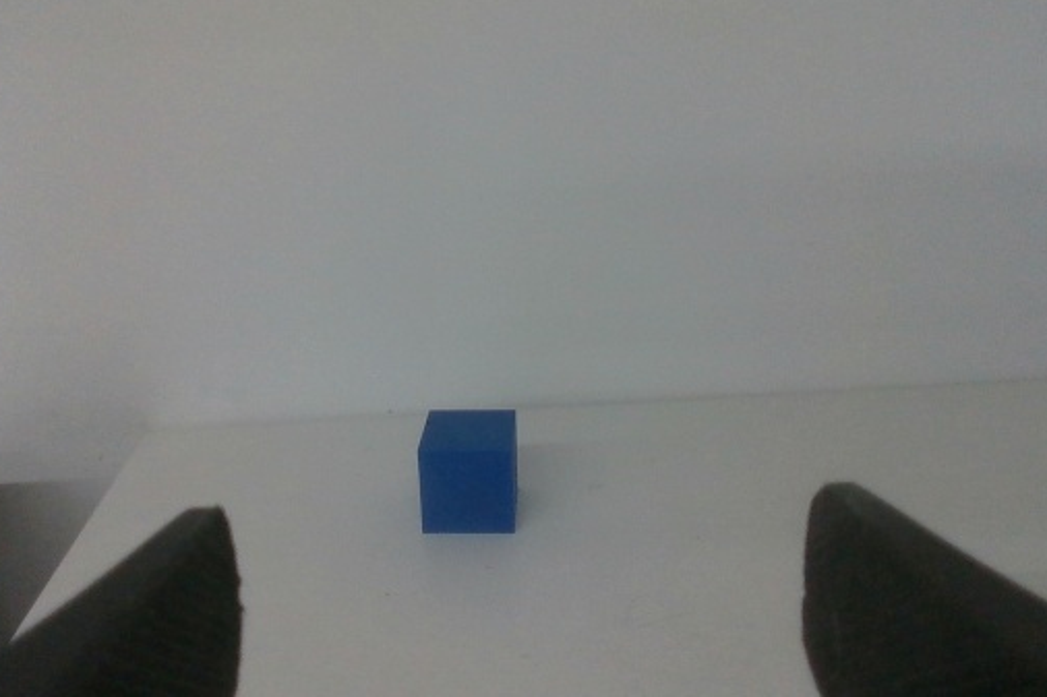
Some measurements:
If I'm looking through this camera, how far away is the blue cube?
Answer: Close to 50.1 centimetres.
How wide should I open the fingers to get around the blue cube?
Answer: 5.2 centimetres or so.
